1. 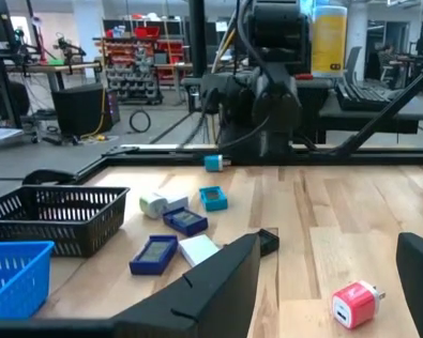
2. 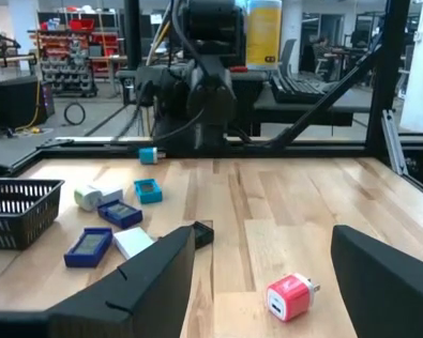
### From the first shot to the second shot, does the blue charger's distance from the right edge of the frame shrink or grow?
Grow.

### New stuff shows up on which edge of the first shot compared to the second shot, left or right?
Left.

